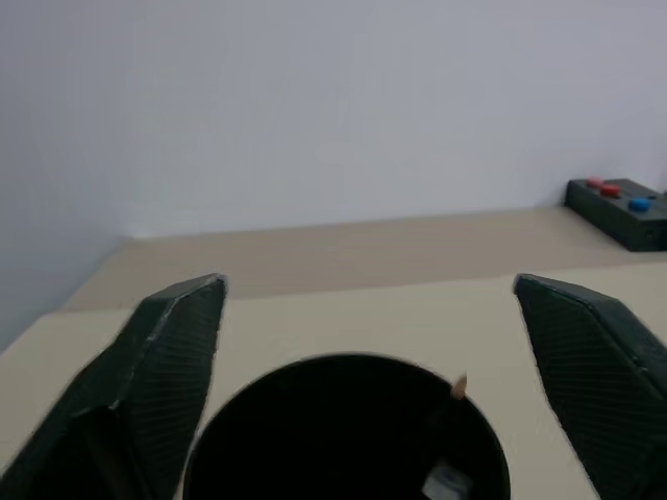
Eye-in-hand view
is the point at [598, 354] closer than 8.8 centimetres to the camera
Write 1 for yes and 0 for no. 1
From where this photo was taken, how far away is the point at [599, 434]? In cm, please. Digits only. 6.9
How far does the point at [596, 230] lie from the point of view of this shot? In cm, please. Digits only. 51.9
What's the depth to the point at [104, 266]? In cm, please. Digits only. 49.6
